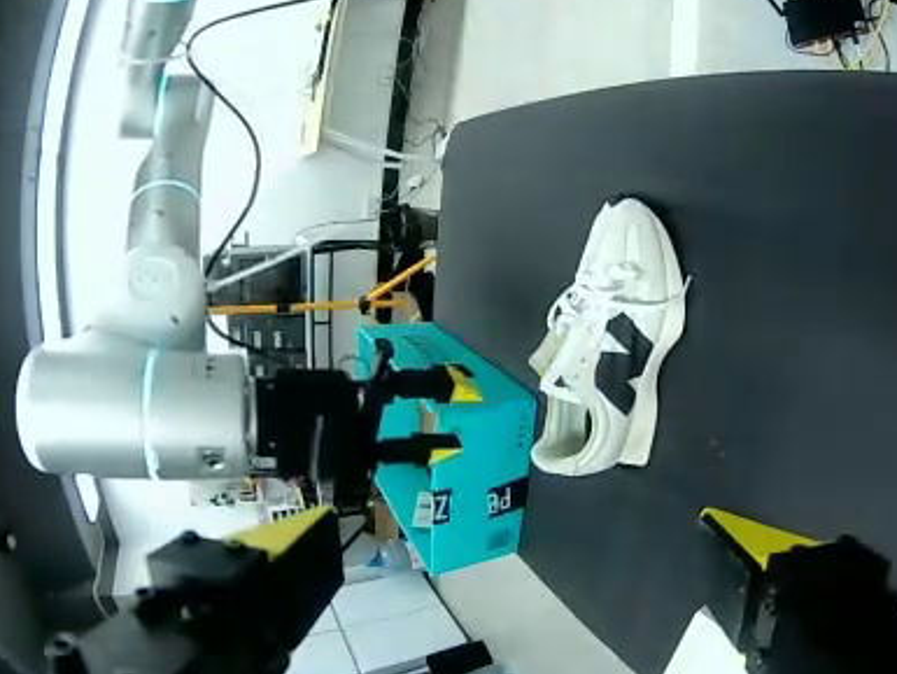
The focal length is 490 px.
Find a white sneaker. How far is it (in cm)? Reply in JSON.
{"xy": [623, 311], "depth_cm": 46.2}
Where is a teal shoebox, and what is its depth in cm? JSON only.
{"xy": [457, 507], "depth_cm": 67.1}
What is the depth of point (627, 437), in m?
0.500
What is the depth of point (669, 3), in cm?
126.8
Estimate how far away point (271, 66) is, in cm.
254.6
